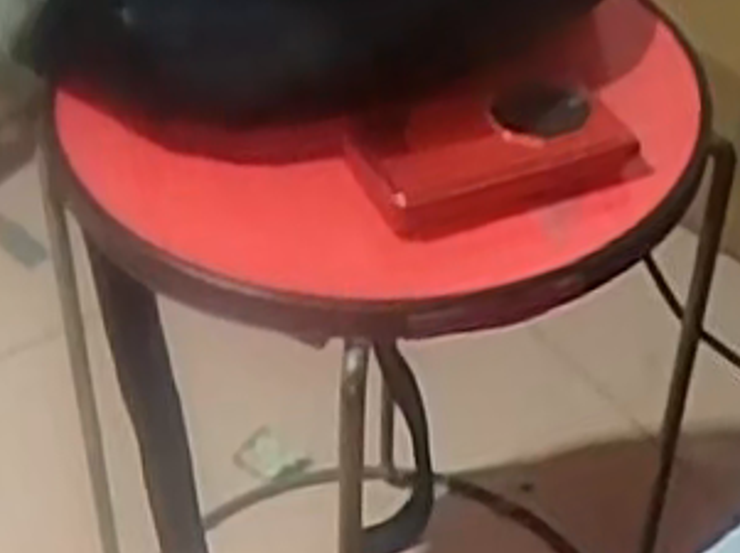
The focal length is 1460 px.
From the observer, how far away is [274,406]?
3.689 ft

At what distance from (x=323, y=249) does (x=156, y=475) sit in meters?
0.395

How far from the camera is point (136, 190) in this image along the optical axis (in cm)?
61.7

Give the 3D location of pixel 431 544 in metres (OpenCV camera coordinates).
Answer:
(0.046, 0.200, 1.080)

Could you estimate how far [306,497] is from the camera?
3.595 feet

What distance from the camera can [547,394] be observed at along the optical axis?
1.121 meters

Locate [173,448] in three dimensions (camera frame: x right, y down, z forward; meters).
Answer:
(-0.126, 0.111, 0.928)

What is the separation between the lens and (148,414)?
89.7 centimetres

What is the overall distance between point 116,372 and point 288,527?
0.264 m

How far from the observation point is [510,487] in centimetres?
113.4

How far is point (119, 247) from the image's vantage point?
58.6cm

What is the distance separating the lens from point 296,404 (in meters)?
1.133

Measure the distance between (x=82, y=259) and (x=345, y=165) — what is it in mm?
194

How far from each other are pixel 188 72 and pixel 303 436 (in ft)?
1.589

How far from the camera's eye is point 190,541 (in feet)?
3.246

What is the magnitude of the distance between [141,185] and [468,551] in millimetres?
558

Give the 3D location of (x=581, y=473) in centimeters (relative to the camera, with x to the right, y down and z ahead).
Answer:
(16.8, 15.7, 115.4)
